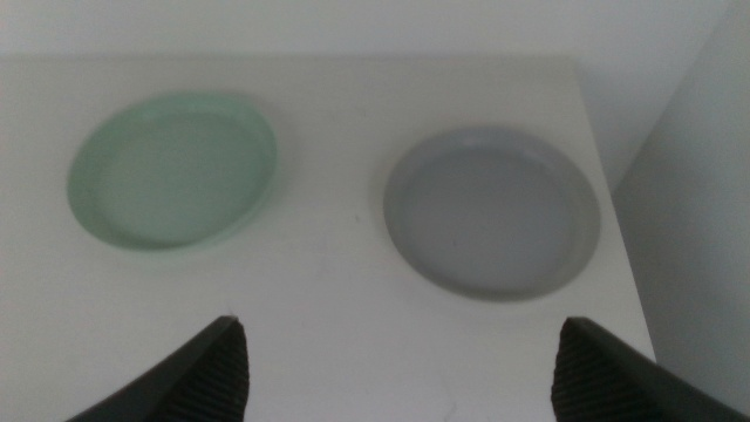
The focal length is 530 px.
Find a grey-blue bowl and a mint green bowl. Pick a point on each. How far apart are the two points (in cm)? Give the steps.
Grey-blue bowl: at (492, 211), depth ≈ 47.5 cm
Mint green bowl: at (174, 170), depth ≈ 49.9 cm
Offset across the image ≈ 29.6 cm
Depth offset = 49.9 - 47.5 = 2.4 cm
Straight-line distance = sqrt(offset across the image^2 + depth offset^2) = sqrt(29.6^2 + 2.4^2) = 29.7 cm
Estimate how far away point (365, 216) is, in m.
0.474
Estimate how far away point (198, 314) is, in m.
0.425
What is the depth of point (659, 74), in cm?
62.2
